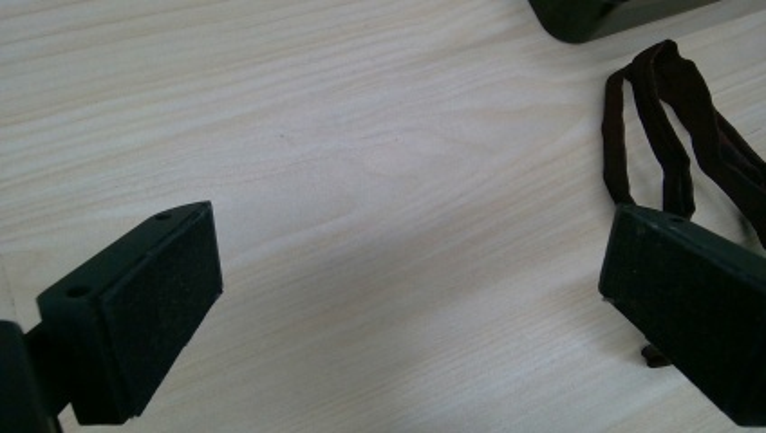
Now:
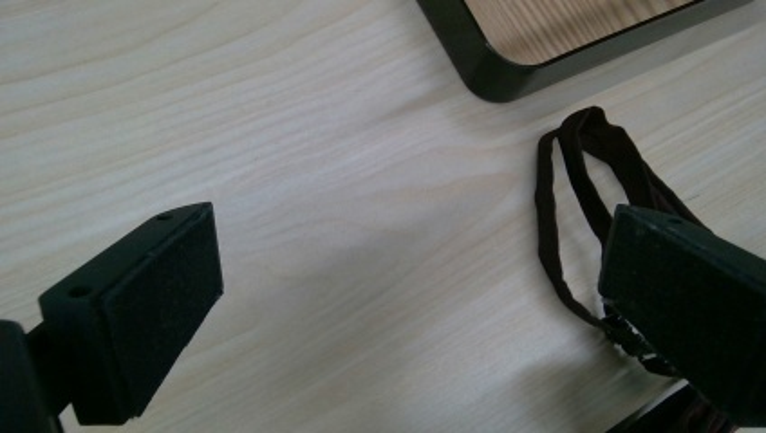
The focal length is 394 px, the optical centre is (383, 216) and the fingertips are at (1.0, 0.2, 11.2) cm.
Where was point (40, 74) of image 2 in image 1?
out of view
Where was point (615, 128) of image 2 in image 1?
[685, 62]
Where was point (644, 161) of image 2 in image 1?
[712, 102]
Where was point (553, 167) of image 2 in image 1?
[623, 99]
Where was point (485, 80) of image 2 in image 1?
[561, 22]
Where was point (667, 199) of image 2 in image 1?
[730, 139]
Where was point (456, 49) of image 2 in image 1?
out of view
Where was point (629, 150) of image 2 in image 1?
[698, 89]
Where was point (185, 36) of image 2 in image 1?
out of view
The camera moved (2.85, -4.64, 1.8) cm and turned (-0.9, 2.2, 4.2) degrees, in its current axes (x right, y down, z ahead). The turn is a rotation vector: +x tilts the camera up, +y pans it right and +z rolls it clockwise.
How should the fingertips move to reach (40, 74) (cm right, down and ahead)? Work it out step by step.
Same point in image 1: out of view, so can't triangulate
Depth by eye ~ 16.8 cm
Right of the camera ~ -14.8 cm
Down from the camera ~ -6.1 cm
Offset = (right, down, depth) - fingertips = (-14.8, -6.1, 16.8) - (1.0, 0.2, 11.2) = (-15.8, -6.3, 5.6) cm
Between the fingers? no
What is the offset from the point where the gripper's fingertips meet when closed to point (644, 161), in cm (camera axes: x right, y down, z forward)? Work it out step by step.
Same point in image 1: (712, 102)
Lens distortion: small
Without the rotation = (712, 102) rotated by (0.9, -2.2, -4.2) degrees = (680, 76)
Disparity in y = 76 - 161 = -85 px
Pixels from centre = 76 - 216 = -140 px
Depth = (focal length * move down - pixels from centre * move ahead) / disparity = (394 * (-4.64) - (-140) * 1.8) / (-85) = (-1828.16 - (-252)) / (-85) = -1576.16 / (-85) = 18.5 cm
Right of the camera ~ 12.4 cm
Down from the camera ~ -2.7 cm
Offset = (right, down, depth) - fingertips = (12.4, -2.7, 18.5) - (1.0, 0.2, 11.2) = (11.4, -2.9, 7.3) cm
Between the fingers? no
